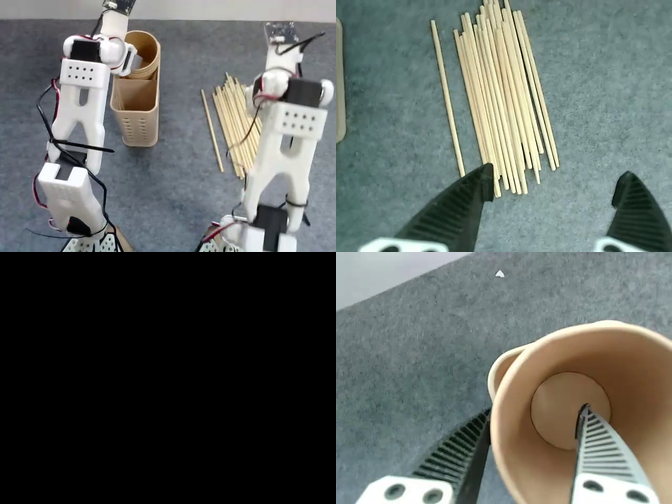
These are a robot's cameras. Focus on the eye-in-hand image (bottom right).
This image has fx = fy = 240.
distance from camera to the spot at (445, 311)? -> 28.8 cm
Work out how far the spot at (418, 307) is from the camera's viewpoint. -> 29.4 cm
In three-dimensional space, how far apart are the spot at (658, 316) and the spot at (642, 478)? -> 23.8 cm
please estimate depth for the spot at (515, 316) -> 27.5 cm
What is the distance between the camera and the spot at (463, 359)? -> 27.4 cm
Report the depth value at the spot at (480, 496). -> 24.7 cm
